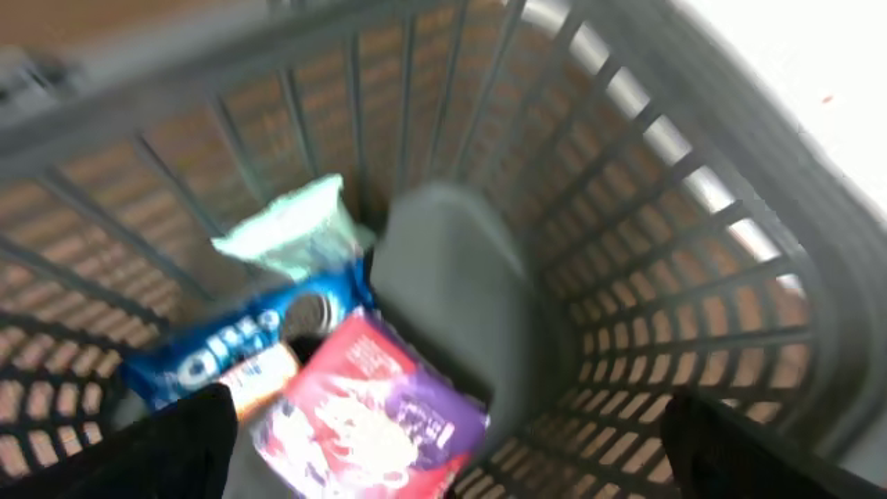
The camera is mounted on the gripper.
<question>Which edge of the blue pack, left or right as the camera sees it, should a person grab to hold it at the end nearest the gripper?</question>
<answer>Right.</answer>
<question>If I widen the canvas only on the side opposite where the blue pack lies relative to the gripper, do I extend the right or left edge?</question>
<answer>Right.</answer>
